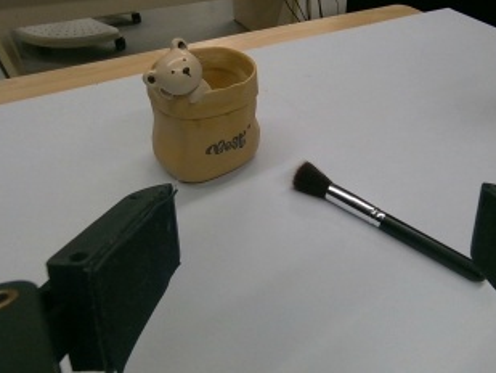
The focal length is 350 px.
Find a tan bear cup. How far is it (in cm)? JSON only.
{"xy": [204, 119], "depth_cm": 23.3}
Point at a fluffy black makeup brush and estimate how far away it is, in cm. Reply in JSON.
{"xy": [386, 221], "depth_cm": 24.6}
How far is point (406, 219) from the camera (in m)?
0.260
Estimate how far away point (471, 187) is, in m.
0.291
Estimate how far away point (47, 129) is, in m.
0.308
